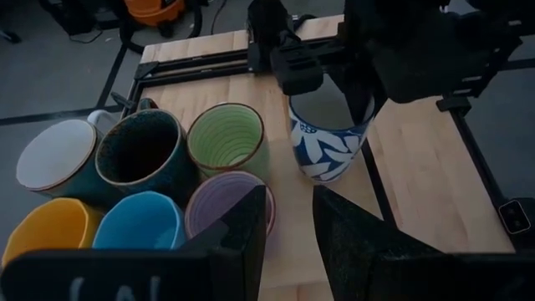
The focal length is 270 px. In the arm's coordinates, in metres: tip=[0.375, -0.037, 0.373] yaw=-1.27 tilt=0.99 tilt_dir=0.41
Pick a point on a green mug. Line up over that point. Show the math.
Green mug: pixel (226, 138)
Going straight down, the gripper lands: below the picture
Offset right in the picture ≈ -0.084 m
Offset up in the picture ≈ 0.157 m
Picture right, in the arm's axes = (cos(yaw), sin(yaw)) = (cos(-1.27), sin(-1.27)) = (0.296, -0.955)
Picture up, in the arm's axes = (-sin(yaw), cos(yaw)) = (0.955, 0.296)
Move = offset right × picture right + offset up × picture up = -0.084 × (0.296, -0.955) + 0.157 × (0.955, 0.296) = (0.125, 0.127) m
Target = tip + move = (0.375, -0.037) + (0.125, 0.127) = (0.500, 0.090) m
Distance to move = √(0.125² + 0.127²) = 0.178 m
Lined up already (within 0.02 m)? 0.178 ≥ 0.02, so no
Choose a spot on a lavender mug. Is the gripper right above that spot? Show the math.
Lavender mug: pixel (224, 201)
Going straight down, the gripper lands: below the picture
Offset right in the picture ≈ -0.083 m
Offset up in the picture ≈ 0.080 m
Picture right, in the arm's axes = (cos(yaw), sin(yaw)) = (cos(-1.27), sin(-1.27)) = (0.296, -0.955)
Picture up, in the arm's axes = (-sin(yaw), cos(yaw)) = (0.955, 0.296)
Move = offset right × picture right + offset up × picture up = -0.083 × (0.296, -0.955) + 0.080 × (0.955, 0.296) = (0.052, 0.103) m
Target = tip + move = (0.375, -0.037) + (0.052, 0.103) = (0.427, 0.066) m
Distance to move = √(0.052² + 0.103²) = 0.115 m
Lined up (within 0.02 m)? 0.115 ≥ 0.02, so no
